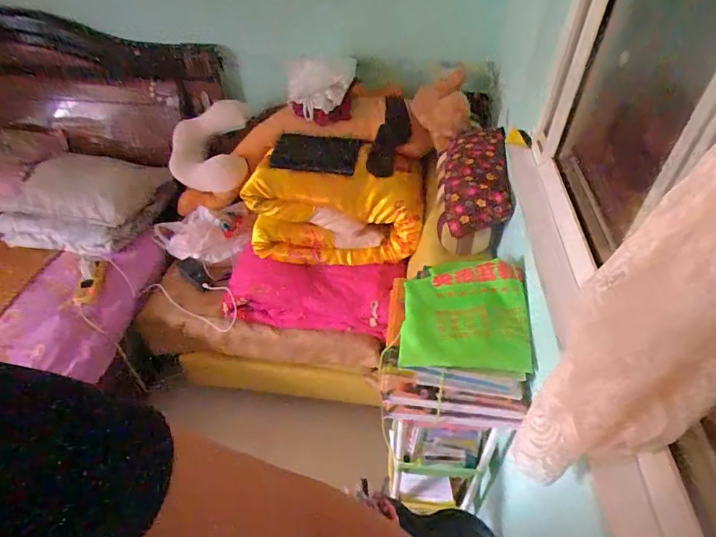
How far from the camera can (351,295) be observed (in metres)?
1.33

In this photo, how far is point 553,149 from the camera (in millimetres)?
857

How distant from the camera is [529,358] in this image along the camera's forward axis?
727 mm

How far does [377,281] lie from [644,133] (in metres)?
0.75

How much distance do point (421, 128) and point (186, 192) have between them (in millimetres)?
873

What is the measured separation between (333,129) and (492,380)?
3.036 ft

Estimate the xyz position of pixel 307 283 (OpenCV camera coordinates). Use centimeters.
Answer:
(-16.0, 4.6, 135.6)

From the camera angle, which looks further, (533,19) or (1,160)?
(1,160)

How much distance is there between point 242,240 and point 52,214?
66.7 cm

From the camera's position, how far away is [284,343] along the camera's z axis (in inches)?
54.05

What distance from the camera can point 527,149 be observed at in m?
1.03

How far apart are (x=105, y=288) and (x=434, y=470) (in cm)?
118.8

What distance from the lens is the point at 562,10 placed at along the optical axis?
98.6cm

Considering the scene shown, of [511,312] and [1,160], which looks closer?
[511,312]

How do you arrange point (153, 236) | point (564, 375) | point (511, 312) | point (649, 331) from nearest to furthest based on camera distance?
point (649, 331) < point (564, 375) < point (511, 312) < point (153, 236)

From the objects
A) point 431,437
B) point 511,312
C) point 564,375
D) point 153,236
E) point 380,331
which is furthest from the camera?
point 153,236

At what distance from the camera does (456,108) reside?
4.283ft

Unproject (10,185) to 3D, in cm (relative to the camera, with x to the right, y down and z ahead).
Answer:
(-122.5, -29.4, 152.4)

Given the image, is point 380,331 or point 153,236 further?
point 153,236

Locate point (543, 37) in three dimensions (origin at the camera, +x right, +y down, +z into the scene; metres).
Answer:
(0.449, -0.560, 1.049)

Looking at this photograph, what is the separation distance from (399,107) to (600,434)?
105.7cm

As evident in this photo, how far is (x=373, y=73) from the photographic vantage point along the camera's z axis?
1.13 m

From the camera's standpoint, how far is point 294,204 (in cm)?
125.7
